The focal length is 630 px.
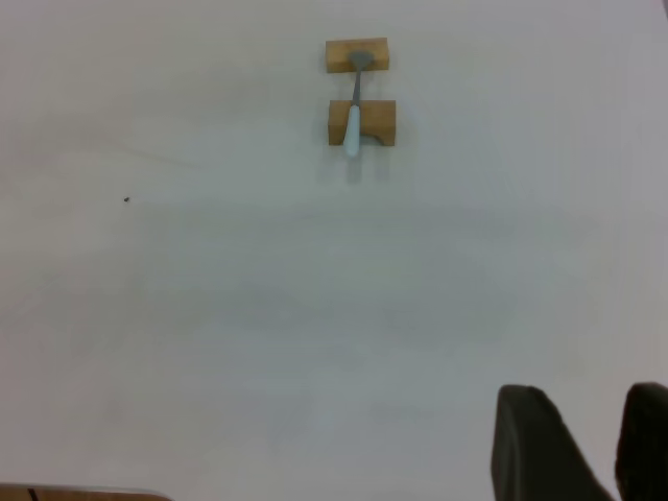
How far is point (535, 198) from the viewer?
55.6cm

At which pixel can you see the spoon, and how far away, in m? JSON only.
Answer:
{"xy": [354, 119], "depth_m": 0.557}

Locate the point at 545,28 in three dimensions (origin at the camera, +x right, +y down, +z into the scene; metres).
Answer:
(0.220, -0.231, 0.651)

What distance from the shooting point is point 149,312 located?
0.510 meters

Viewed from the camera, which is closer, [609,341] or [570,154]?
[609,341]

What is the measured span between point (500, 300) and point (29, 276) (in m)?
0.384

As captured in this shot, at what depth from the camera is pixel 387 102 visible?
1.914 feet

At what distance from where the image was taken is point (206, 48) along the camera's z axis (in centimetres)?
64.3

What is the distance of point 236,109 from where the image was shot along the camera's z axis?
1.988 ft

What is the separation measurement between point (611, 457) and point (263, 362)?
0.260m

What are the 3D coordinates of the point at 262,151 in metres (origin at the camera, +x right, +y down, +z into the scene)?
(-0.061, -0.096, 0.583)

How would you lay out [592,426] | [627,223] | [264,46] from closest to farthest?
[592,426] → [627,223] → [264,46]

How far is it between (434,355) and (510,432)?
1.297 ft

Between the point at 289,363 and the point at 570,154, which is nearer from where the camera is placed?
the point at 289,363

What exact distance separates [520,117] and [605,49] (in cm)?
12.8

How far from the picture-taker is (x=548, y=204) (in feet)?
1.817

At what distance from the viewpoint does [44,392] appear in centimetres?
48.0

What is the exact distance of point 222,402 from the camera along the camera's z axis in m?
0.476
